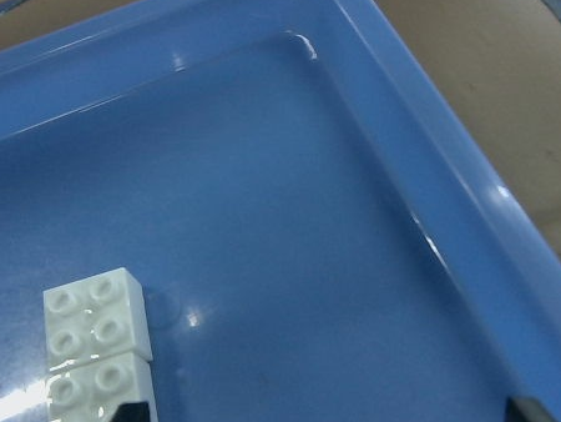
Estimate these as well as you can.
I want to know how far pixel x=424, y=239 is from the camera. around 23.6 centimeters
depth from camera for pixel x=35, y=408 around 23.2 centimeters
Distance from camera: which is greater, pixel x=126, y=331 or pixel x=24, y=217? pixel x=24, y=217
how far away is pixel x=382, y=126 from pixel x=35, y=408 around 18.1 centimeters
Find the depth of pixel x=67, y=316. around 22.5 centimeters
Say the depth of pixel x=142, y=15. around 27.5 centimeters
